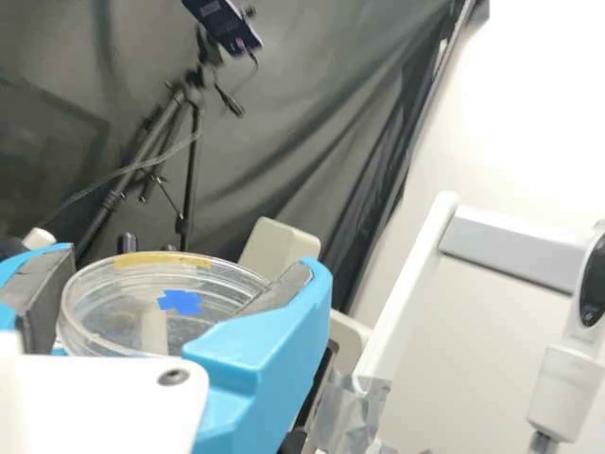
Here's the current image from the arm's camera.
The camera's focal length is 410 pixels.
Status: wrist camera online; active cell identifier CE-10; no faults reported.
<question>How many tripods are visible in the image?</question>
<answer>There is one tripod visible.</answer>
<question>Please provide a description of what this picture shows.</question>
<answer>A gripper with blue fingers holds a clear round dish, while white equipment stands nearby and a device on a tripod is set before a dark draped sheet.</answer>
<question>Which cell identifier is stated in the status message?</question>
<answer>The stated cell identifier is CE-10.</answer>
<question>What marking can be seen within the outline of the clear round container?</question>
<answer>A blue cross-shaped mark</answer>
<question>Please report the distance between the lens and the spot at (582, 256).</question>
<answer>Roughly 317 mm from the viewpoint.</answer>
